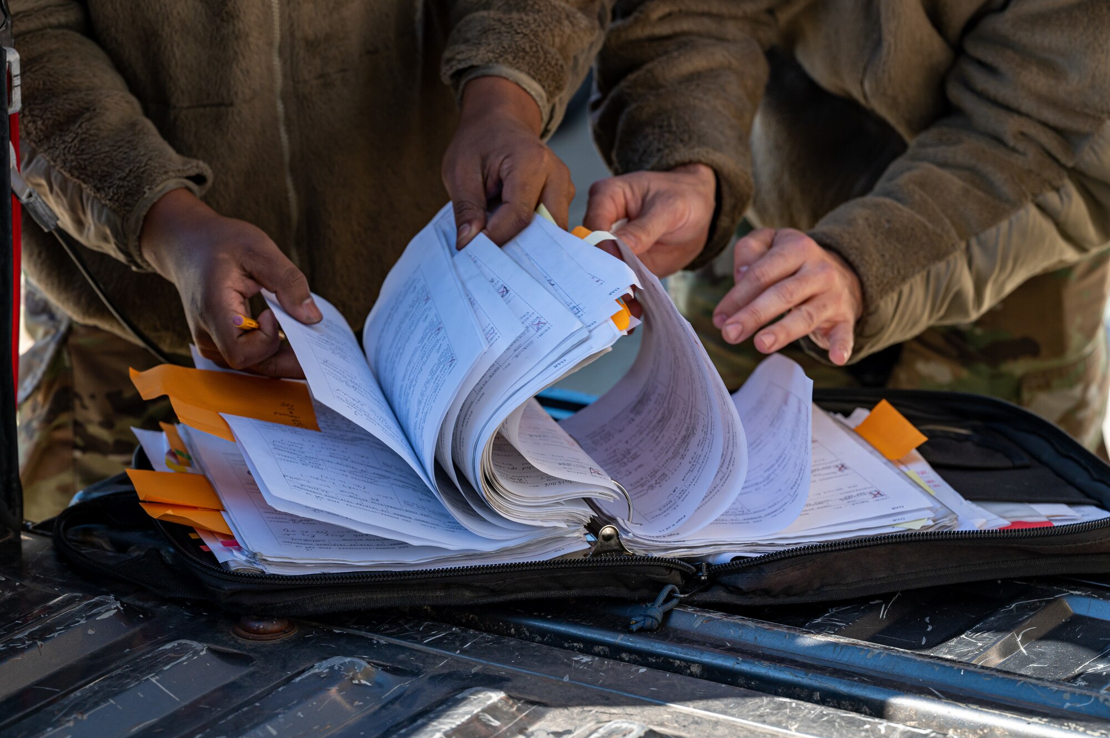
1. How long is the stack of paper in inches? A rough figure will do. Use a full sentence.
The object referred to as the stack of paper is roughly 23 in long.
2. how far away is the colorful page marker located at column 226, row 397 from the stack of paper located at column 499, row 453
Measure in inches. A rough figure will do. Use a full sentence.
The distance from the stack of paper located at column 499, row 453 to the colorful page marker located at column 226, row 397 is 7 in.
